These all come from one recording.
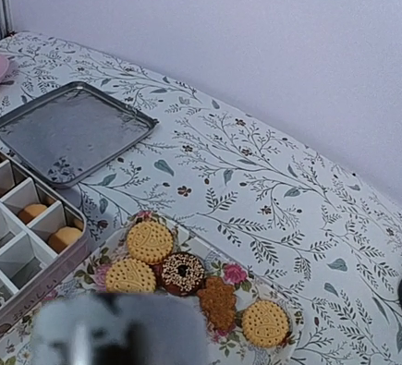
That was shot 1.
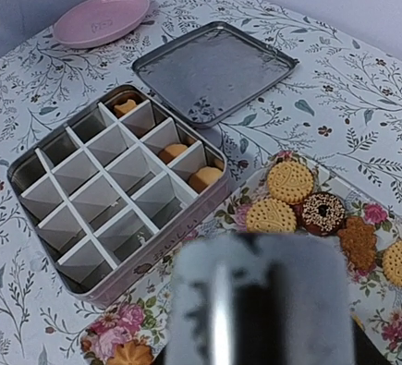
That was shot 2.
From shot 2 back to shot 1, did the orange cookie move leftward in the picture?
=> yes
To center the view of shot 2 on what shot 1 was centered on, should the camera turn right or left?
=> right
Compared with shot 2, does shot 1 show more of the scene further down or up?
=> up
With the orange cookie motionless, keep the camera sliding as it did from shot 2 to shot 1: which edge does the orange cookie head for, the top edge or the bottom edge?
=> the bottom edge
